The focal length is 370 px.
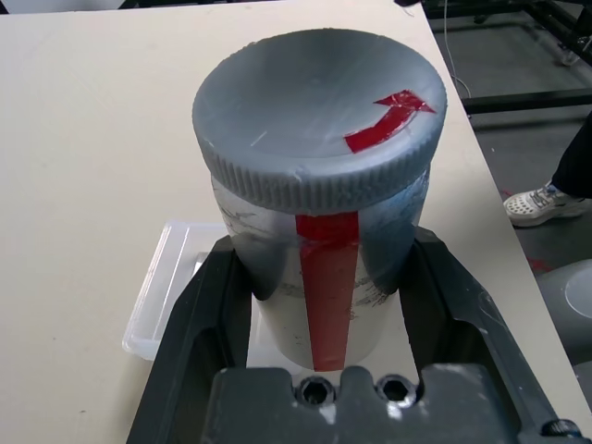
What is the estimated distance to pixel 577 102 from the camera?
1.56m

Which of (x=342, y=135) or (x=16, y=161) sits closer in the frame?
(x=342, y=135)

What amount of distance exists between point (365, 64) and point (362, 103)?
0.042 feet

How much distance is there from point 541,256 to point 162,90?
1176mm

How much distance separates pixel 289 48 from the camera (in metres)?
0.08

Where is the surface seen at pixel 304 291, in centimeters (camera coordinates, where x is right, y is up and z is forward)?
(0.2, -1.7, 9.0)

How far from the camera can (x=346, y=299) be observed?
94 millimetres

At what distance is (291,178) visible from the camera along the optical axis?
0.06m

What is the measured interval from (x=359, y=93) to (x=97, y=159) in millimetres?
347

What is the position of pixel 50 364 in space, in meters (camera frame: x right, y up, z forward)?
(-0.150, -0.086, 0.222)

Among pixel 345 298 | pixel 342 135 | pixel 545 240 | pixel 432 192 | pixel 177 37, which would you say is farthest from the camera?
pixel 545 240

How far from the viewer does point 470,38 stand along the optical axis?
192.4 cm

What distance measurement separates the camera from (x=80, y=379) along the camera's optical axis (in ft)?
0.71

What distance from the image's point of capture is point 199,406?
0.07m

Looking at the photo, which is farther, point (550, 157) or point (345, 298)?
point (550, 157)

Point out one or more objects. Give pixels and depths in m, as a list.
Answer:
- bottle (324, 231): 0.072 m

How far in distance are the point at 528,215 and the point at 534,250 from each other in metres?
0.12

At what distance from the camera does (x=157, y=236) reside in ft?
0.95
